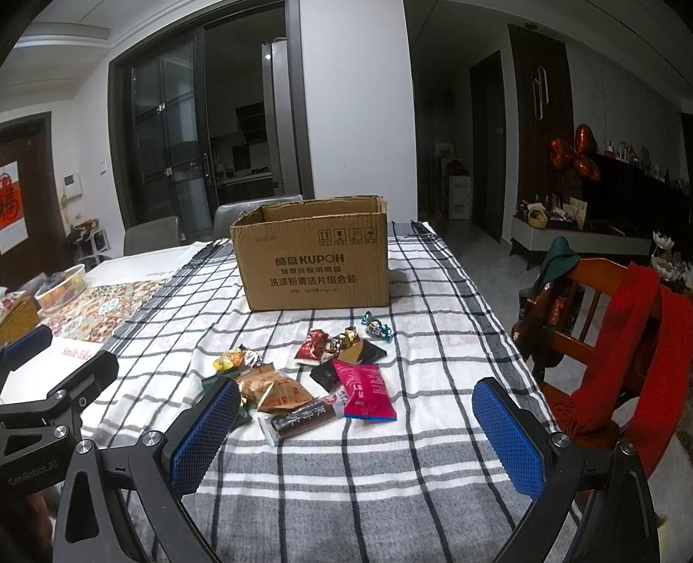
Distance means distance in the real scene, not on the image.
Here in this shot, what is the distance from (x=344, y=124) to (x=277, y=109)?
506mm

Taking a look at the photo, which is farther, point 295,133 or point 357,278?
point 295,133

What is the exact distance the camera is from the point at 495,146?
2.480 metres

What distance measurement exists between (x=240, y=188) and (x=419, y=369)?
12.193 ft

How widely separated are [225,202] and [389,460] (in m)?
3.908

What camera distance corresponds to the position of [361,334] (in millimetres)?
384

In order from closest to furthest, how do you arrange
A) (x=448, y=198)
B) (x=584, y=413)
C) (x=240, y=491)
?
(x=240, y=491), (x=584, y=413), (x=448, y=198)

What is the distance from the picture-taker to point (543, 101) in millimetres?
1647

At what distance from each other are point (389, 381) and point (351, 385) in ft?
0.194

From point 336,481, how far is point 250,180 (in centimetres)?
372.3

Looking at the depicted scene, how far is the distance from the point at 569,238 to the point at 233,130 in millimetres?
4092

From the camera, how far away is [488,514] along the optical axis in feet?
0.474

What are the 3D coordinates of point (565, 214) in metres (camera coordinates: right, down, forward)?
(1.913, -0.619, 1.900)

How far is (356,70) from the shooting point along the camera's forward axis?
1230 millimetres

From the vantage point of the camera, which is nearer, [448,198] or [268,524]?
[268,524]

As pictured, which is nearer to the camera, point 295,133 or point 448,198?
point 295,133

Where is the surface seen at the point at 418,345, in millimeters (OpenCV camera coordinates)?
(92, 82, 350)

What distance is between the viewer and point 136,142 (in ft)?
4.920

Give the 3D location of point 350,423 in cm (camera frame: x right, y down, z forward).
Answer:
(0.3, 13.9, 25.3)

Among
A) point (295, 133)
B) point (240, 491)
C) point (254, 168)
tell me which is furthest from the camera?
point (254, 168)

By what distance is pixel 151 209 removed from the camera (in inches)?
68.78

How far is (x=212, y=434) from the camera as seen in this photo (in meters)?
0.079

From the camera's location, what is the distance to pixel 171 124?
146.1 cm
